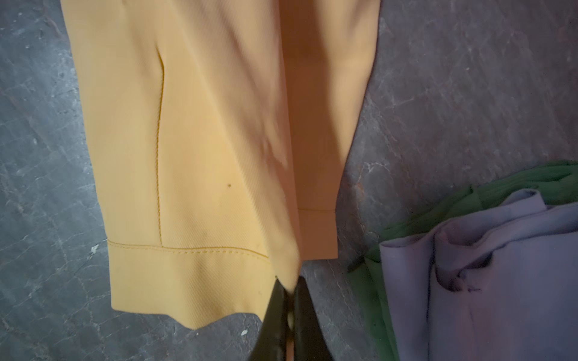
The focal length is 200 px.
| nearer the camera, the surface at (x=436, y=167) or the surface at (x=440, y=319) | the surface at (x=440, y=319) |
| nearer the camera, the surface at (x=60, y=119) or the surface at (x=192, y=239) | the surface at (x=192, y=239) |
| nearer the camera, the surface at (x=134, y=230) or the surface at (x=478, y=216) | the surface at (x=134, y=230) |
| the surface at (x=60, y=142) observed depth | 152 millimeters |
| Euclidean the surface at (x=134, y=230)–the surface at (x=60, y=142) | 87 millimeters |
